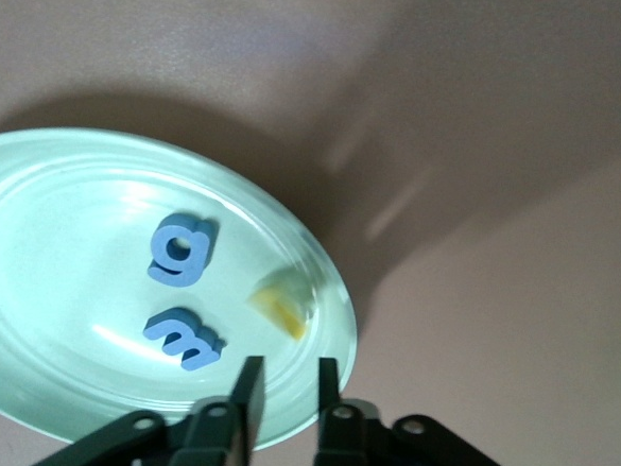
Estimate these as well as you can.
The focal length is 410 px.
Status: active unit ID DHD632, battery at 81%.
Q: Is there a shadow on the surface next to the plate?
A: Yes, a dark shadow falls on the surface beside the plate.
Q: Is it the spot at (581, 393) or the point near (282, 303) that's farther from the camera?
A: The spot at (581, 393).
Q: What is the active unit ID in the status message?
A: The active unit ID is DHD632.
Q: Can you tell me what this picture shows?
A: A black gripper is near a pale green plate that holds two blue letters and a blurry yellow object, all on a plain surface.
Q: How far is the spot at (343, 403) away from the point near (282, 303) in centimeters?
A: 7.6cm.
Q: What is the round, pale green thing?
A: It is a plate.
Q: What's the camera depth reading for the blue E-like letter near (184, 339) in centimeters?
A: 20.5cm.
